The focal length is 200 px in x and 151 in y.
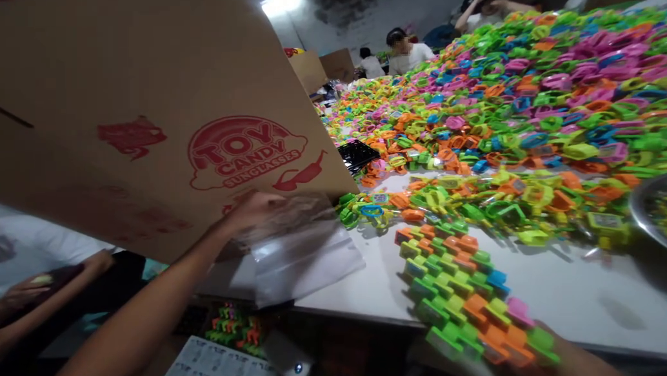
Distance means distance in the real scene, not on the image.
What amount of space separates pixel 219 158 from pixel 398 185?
54.8 cm

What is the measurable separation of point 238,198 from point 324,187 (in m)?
0.22

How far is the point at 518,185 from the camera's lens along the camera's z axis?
0.45 metres

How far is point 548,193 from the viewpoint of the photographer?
0.40m

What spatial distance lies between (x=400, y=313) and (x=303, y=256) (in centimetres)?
27.4

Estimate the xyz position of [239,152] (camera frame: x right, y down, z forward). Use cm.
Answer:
(-20.1, -10.3, 43.2)

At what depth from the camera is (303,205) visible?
0.53m

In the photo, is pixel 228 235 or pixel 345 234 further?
pixel 345 234

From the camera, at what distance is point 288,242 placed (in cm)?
60.5

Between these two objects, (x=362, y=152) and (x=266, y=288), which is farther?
(x=362, y=152)

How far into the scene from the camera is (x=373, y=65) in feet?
13.01

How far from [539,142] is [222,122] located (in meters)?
0.83

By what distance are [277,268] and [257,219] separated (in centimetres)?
24.1

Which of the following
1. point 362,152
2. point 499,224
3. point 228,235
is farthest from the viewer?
point 362,152

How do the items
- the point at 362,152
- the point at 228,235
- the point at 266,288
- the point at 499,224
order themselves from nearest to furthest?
the point at 228,235 < the point at 499,224 < the point at 266,288 < the point at 362,152

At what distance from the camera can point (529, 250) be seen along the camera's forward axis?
1.376 feet

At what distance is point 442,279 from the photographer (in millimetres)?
311

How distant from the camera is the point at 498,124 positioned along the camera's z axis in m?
0.61

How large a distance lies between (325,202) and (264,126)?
0.29m

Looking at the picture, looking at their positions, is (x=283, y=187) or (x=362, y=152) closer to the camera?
(x=283, y=187)

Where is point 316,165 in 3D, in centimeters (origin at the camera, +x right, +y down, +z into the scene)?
(-4.7, -7.9, 53.4)

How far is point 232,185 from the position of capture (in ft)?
1.57

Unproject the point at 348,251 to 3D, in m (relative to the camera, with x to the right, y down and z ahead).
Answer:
(0.037, 0.215, 0.537)
